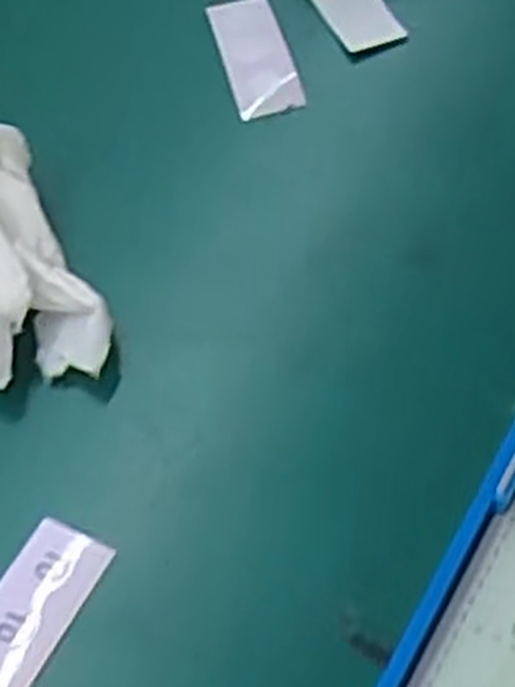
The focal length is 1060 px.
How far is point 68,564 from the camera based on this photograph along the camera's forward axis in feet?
0.74

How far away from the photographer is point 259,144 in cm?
28.4

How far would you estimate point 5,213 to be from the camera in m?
0.26

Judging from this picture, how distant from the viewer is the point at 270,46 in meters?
0.30
